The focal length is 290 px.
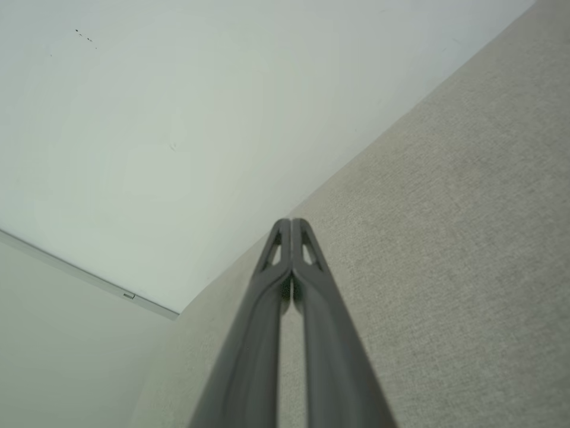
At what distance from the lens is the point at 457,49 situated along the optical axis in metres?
0.514

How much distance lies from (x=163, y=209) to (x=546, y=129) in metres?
0.803

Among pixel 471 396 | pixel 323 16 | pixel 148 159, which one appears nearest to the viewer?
pixel 471 396

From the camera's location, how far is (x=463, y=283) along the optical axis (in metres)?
0.200

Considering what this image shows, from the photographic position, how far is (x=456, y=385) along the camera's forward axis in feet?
0.566

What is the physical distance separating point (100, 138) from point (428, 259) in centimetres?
75.8

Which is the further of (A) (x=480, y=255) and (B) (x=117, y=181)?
(B) (x=117, y=181)

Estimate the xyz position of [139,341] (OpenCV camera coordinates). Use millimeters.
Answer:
(-529, 462, 1050)

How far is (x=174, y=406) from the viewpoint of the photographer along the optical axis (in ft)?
1.465

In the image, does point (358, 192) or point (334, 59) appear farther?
point (334, 59)

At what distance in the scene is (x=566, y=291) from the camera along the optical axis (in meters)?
0.153

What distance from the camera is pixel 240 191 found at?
74.6 cm

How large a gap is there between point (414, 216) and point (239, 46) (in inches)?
18.69

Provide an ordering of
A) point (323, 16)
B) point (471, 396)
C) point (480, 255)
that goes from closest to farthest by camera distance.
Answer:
1. point (471, 396)
2. point (480, 255)
3. point (323, 16)

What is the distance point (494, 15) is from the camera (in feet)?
1.561

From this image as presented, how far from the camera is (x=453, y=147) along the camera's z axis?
0.927 ft

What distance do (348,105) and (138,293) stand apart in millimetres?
970

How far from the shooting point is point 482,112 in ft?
0.919

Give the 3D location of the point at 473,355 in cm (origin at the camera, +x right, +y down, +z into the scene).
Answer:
(11.5, 8.7, 17.3)

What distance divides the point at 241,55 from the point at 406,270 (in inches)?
20.04

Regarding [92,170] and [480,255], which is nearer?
[480,255]

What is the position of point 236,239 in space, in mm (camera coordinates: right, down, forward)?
(-143, 74, 850)

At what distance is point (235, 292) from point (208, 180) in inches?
12.96
